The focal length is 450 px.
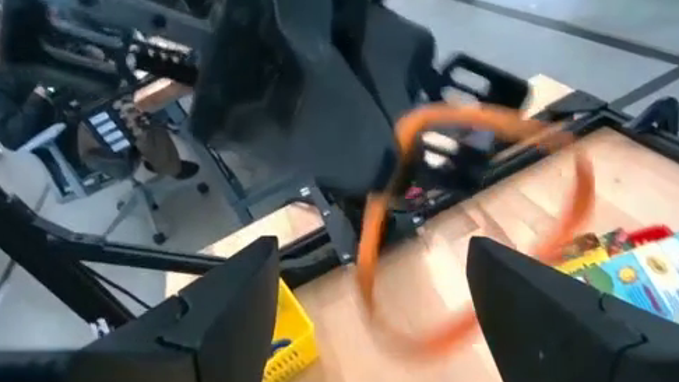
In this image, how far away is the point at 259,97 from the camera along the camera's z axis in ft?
0.450

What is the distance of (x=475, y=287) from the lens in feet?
0.338

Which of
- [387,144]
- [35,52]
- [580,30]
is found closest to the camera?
[387,144]

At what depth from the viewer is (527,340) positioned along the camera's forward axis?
8.1 cm

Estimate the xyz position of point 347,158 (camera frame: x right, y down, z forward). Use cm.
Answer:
(0.2, -0.7, 10.0)

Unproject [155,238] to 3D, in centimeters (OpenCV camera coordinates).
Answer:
(-97.6, 25.1, 240.5)

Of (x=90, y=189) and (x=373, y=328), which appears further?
(x=90, y=189)

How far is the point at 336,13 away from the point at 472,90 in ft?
0.235

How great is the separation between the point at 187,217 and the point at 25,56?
2.430 meters

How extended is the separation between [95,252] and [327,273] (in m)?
0.294

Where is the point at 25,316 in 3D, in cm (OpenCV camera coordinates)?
(-163.3, 65.5, 234.8)

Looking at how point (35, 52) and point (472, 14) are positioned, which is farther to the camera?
point (472, 14)

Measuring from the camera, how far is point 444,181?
0.660 ft

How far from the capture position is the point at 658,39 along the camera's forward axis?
7.056ft

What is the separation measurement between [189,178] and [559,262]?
2371 millimetres

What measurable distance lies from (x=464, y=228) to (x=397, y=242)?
0.303ft

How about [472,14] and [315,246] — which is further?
[472,14]

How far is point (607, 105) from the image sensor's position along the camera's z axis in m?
0.649

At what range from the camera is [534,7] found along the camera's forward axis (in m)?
2.881

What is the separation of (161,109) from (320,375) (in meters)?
1.433

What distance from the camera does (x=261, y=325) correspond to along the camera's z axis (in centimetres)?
9.0

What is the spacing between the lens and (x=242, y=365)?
0.078 m

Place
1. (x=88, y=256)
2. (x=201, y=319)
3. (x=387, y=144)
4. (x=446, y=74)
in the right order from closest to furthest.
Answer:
1. (x=201, y=319)
2. (x=387, y=144)
3. (x=446, y=74)
4. (x=88, y=256)
